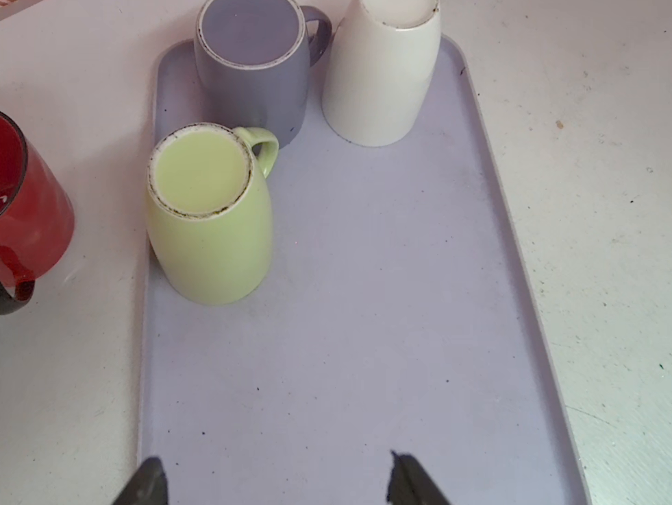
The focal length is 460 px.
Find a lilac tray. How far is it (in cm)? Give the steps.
Pixel: (365, 353)
Endpoints: (140, 369), (532, 296)
Apparent span = √((532 - 140)² + (369 - 296)²) = 399 px
Real span ≈ 27.6 cm
Depth = focal length × real span / apparent span = 460 × 27.6 / 399 = 31.8 cm
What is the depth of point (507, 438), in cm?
29.5
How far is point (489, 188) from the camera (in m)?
0.363
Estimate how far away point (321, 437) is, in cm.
29.3
